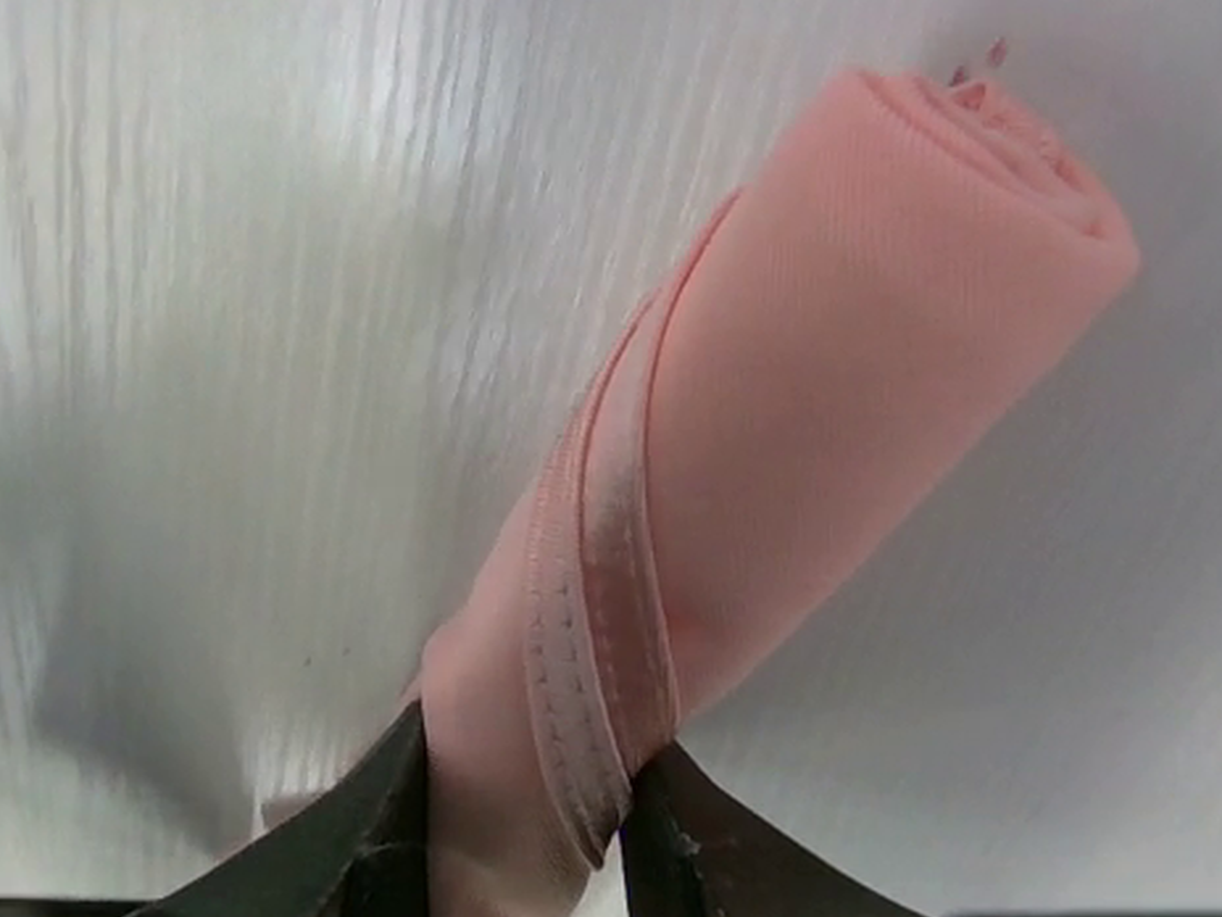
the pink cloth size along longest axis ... 3.9 inches
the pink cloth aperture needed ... 1.4 inches
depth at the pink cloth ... 3.8 inches
